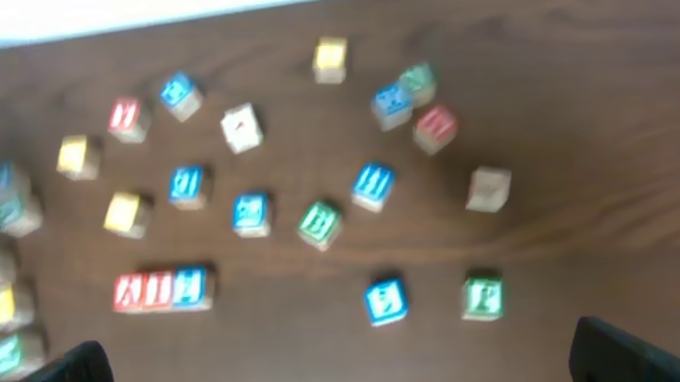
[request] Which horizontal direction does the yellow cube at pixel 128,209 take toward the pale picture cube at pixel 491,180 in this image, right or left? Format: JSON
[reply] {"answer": "right"}
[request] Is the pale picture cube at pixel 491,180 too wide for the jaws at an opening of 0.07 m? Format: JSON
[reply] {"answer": false}
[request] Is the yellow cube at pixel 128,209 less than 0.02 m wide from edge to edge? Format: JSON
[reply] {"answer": false}
